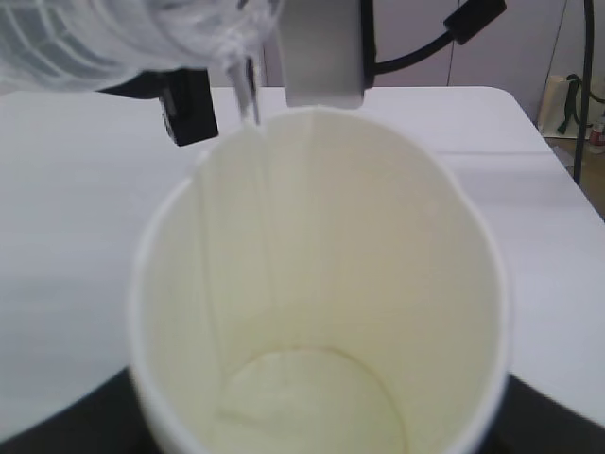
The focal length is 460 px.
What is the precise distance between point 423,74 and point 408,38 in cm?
16.3

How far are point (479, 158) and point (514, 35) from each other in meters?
1.57

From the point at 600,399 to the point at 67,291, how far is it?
273 millimetres

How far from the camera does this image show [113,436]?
0.07 metres

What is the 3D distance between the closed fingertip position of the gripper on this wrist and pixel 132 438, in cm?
6.2

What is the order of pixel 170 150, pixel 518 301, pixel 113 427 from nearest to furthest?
pixel 113 427
pixel 518 301
pixel 170 150

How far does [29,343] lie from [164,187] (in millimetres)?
153

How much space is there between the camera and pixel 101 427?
0.07 meters

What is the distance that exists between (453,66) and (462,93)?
1383 millimetres

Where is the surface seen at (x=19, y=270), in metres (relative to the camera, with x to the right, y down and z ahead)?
(-0.173, 0.036, 0.286)

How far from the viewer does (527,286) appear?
0.26 meters

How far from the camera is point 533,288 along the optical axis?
0.26 m

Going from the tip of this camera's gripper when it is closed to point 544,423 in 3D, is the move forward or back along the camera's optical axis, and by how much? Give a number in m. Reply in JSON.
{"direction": "back", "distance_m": 0.053}

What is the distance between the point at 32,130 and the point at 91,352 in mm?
323

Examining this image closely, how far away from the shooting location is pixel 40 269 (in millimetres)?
287

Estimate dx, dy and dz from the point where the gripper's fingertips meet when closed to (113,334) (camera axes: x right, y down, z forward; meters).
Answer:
(-0.100, 0.028, 0.121)

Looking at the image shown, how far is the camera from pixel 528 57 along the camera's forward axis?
5.724 feet

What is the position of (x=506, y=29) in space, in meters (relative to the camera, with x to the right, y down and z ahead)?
(0.731, -0.653, 1.686)

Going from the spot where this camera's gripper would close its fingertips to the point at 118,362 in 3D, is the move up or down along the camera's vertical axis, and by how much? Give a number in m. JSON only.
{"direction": "down", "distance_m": 0.037}

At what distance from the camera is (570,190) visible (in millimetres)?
336

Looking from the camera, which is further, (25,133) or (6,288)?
(25,133)

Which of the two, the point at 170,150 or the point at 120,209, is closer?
the point at 120,209

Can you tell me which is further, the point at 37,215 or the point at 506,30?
the point at 506,30

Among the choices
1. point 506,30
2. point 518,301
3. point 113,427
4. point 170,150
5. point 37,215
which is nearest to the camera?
point 113,427

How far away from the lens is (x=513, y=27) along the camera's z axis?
1683mm

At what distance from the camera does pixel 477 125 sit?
43.3 centimetres

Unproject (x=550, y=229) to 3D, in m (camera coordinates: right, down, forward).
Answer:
(0.158, 0.011, 0.298)
